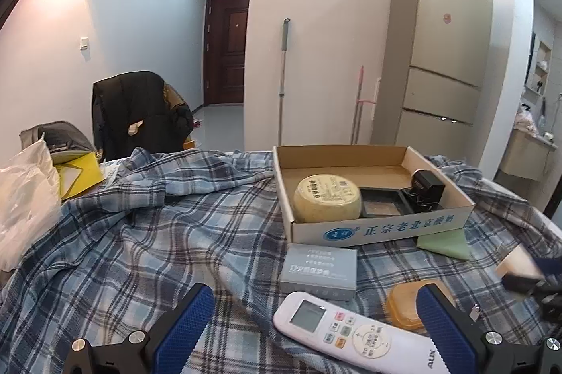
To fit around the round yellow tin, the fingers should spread 7.0 cm.
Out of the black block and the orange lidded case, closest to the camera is the orange lidded case.
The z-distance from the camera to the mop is 145.5 cm.
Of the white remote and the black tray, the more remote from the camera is the black tray.
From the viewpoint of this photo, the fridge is 95.3 cm away.
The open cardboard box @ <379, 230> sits 25.1 cm from the camera.
